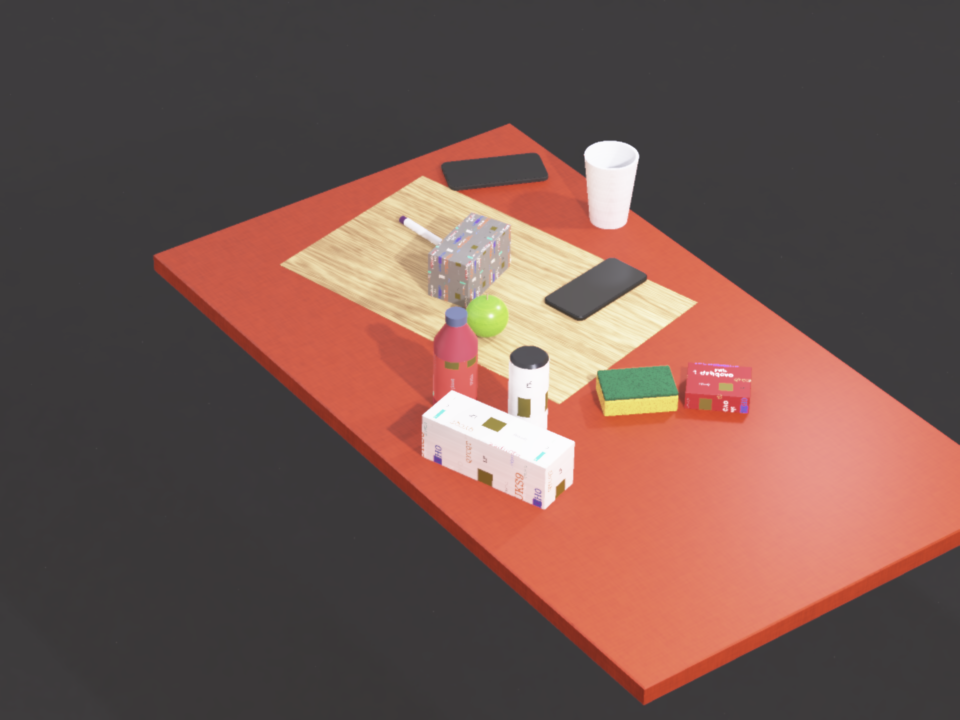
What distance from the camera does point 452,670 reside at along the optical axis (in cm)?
488.1

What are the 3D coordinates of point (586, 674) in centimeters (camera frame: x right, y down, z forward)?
(18.0, 53.2, 487.8)

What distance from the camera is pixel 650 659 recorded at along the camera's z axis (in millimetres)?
3551

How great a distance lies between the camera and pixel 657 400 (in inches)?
155.40

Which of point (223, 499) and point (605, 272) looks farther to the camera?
point (223, 499)

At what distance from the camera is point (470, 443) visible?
380.4 centimetres

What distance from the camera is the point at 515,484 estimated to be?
3793mm

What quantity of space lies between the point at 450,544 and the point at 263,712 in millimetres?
539

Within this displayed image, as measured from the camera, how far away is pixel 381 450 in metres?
3.883

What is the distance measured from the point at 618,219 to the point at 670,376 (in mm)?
422

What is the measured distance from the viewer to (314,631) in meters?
4.955

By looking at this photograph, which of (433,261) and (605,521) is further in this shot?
(433,261)

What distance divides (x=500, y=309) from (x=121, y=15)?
112.22 inches

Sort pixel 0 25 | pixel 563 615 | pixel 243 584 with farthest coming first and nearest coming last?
pixel 0 25 > pixel 243 584 > pixel 563 615

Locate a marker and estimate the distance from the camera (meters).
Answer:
[420,230], 4.300 meters

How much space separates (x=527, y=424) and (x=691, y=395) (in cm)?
26.8

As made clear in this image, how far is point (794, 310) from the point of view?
5761 mm

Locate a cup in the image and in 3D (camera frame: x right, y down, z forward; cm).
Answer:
(610, 182), at (19.3, -26.3, 427.1)

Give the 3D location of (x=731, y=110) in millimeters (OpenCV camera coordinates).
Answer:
(557, -552, 6386)
